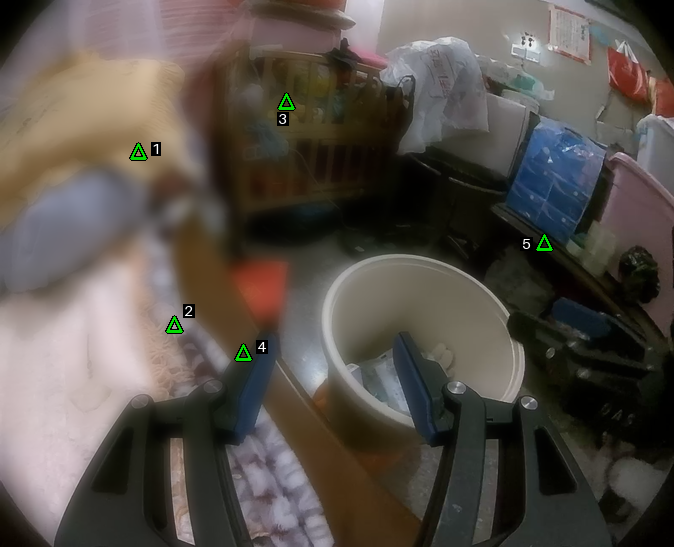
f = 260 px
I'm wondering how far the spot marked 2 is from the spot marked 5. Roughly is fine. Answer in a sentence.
A string stretched from the spot marked 5 to the spot marked 2 would measure 37 inches.
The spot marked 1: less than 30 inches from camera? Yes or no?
Yes.
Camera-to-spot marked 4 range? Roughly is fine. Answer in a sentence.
The estimated depth of the spot marked 4 from the camera is 9 inches.
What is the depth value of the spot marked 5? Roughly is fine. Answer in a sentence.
The spot marked 5 is at a depth of 25 inches.
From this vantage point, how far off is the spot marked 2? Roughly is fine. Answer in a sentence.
The spot marked 2 sits 9 inches from the camera.
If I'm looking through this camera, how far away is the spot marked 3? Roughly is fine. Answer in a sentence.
In this image, the depth of the spot marked 3 is roughly 30 inches.
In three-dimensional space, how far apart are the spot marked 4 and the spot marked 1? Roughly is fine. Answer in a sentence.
The estimated distance from the spot marked 1 to the spot marked 4 is 13 inches.
